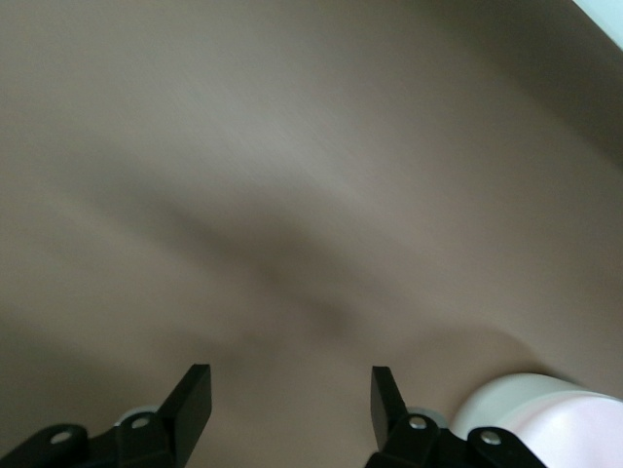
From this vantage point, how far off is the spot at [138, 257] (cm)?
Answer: roughly 21.3 cm
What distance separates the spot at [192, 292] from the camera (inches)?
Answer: roughly 8.6 in
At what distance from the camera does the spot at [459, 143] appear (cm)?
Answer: roughly 22.2 cm
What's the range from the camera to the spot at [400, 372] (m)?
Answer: roughly 0.241 m
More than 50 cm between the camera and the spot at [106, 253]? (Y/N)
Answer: N
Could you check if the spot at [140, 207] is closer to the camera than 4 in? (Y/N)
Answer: N
